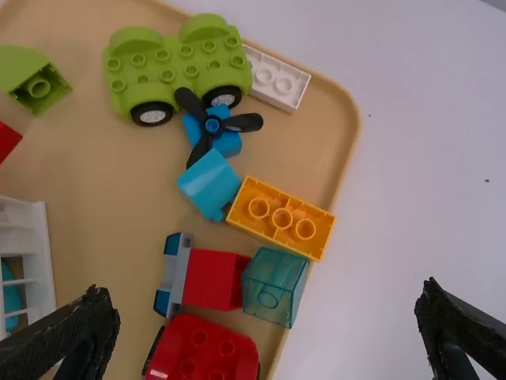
In which direction and by how much should the end effector translate sideways to align with the black propeller in centimeters? Answer: left by 3.0 centimetres
In which direction and by how much should the end effector translate sideways to align with the white rack at <24, 221> in centimeters? Answer: left by 14.1 centimetres
In which direction and by how much should the end effector translate sideways to align with the yellow block at <280, 218> in centimeters? Answer: right by 1.3 centimetres
In which direction and by how much should the end effector translate sideways to align with the teal block at <274, 276> in centimeters? Answer: right by 0.8 centimetres
Tell me how much farther the gripper must advance to line up with the teal block at <274, 276>. Measure in centimeters. Answer: 7.1 centimetres
wrist cam says up or down from the gripper axis for the black propeller? Answer: up
How far does the TCP still need to travel forward to reach the level of the yellow block at <280, 218> in centimeters? Answer: 10.2 centimetres
